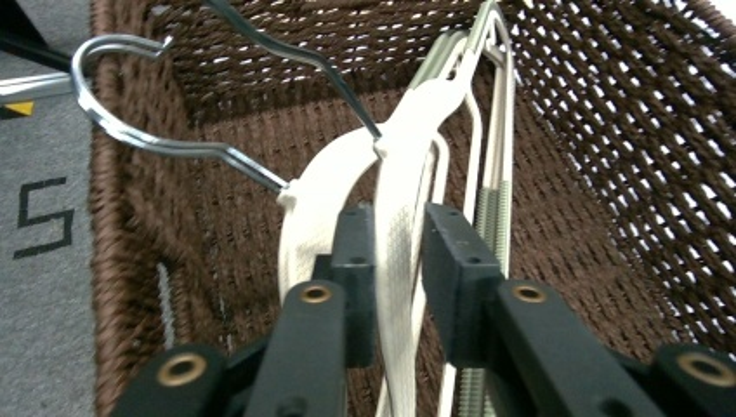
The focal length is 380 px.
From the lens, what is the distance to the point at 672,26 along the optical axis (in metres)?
0.198

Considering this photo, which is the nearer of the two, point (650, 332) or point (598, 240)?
point (650, 332)

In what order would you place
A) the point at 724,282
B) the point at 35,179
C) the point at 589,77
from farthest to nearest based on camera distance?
the point at 35,179, the point at 589,77, the point at 724,282

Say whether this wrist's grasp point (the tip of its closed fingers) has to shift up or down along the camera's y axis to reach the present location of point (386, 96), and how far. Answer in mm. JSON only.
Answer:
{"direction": "up", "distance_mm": 91}

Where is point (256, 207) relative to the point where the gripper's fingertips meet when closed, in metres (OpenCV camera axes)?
(-0.080, -0.008, 0.122)

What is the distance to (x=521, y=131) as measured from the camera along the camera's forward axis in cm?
27.5

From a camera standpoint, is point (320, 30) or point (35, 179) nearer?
point (320, 30)

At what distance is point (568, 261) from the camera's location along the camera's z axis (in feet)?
0.752

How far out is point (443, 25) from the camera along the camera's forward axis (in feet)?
0.909

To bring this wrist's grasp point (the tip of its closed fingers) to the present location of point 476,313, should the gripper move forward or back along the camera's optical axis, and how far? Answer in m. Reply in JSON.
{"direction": "back", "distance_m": 0.036}

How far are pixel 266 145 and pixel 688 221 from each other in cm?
25.6

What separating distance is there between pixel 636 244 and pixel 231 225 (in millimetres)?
253

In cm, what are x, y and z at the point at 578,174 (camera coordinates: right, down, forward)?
(14.6, -2.3, 26.0)

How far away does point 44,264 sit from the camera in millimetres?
710

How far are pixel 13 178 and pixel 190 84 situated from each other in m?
0.828

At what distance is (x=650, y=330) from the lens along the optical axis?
0.213 meters

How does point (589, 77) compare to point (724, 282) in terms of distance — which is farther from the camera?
point (589, 77)

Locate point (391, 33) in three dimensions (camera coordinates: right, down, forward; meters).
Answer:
(0.016, -0.124, 0.266)

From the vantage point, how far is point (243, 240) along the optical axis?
0.226 meters

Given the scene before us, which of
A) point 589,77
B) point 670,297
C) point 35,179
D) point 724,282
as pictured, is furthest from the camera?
point 35,179

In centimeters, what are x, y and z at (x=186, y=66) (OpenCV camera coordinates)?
(-11.5, -9.0, 23.7)

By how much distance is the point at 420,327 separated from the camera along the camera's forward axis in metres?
0.210

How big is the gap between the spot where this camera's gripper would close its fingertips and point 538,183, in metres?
0.178

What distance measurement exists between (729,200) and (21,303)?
3.151ft

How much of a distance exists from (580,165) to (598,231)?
0.050 m

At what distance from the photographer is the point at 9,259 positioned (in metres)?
0.710
